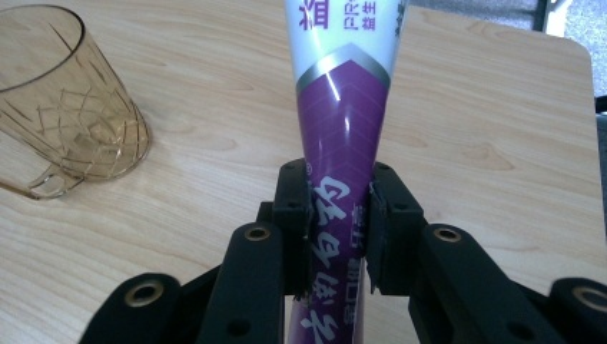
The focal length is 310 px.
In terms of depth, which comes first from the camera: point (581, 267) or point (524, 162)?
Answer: Point (581, 267).
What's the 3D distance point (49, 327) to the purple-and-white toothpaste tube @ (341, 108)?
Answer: 22.7 cm.
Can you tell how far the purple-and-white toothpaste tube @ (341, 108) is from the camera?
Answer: 8.1 cm.
